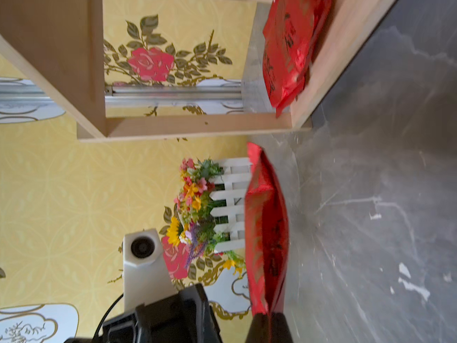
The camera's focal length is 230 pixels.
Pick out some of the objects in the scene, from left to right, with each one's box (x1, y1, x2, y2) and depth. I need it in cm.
1. colorful artificial flower: [179, 222, 192, 245]; 53.8 cm
2. white picket fence planter: [210, 158, 251, 253]; 56.4 cm

